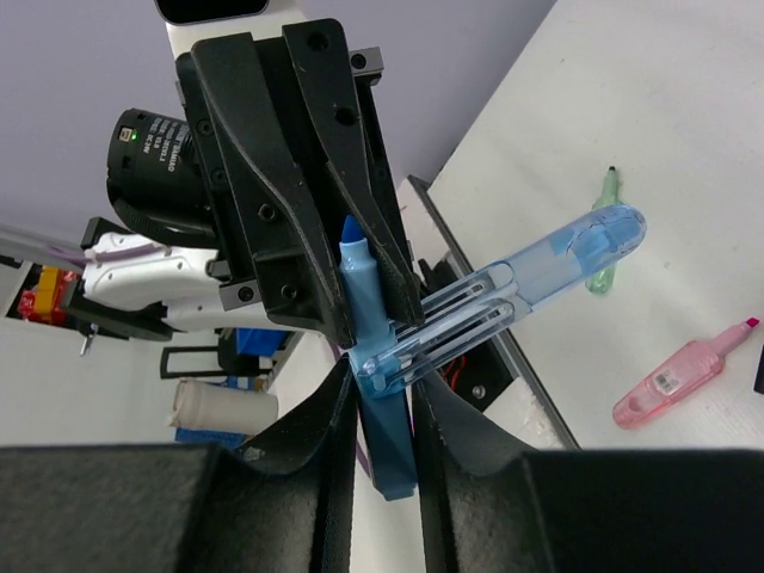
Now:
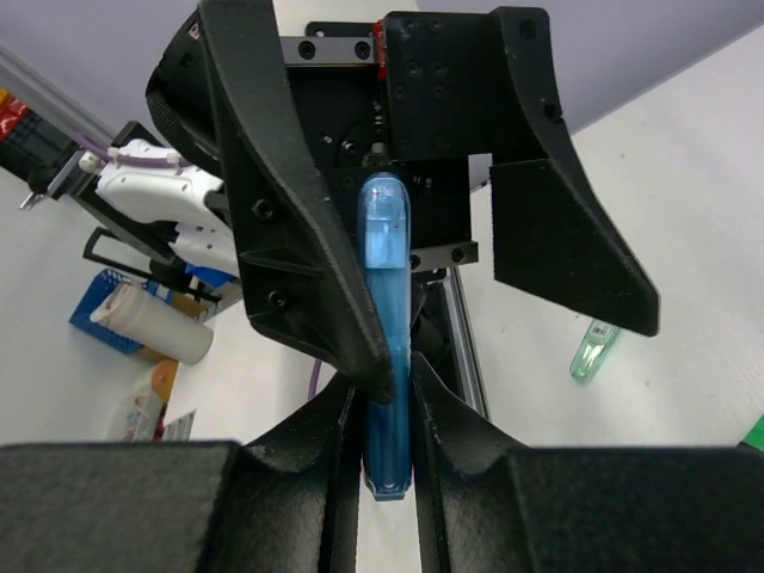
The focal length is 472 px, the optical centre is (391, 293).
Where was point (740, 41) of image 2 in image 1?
out of view
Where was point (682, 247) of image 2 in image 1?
[649, 117]
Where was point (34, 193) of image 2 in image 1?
[86, 338]
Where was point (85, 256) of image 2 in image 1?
[162, 376]
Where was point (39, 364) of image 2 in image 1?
hidden
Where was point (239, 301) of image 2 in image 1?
[288, 359]
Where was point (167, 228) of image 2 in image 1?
[163, 311]
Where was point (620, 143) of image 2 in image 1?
[556, 52]
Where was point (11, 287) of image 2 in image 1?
[117, 428]
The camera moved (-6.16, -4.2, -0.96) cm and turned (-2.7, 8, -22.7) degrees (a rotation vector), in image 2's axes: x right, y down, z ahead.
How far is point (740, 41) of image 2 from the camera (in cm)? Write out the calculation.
In image 1: out of view, so can't triangulate
Depth by eye ≈ 53.3 cm
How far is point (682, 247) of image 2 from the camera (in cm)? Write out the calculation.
In image 1: (649, 117)
Lens distortion: small
With the camera's turn undone = (649, 117) rotated by (2.7, -8, 22.7) degrees = (621, 200)
Parallax in x = 621 - 682 = -61 px
Pixels from centre = 621 - 391 = 230 px
Depth = (focal length * move right - pixels from centre * move ahead) / parallax = (472 * (-6.16) - 230 * (-0.96)) / (-61) = (-2907.52 - (-220.8)) / (-61) = -2686.72 / (-61) = 44.0 cm
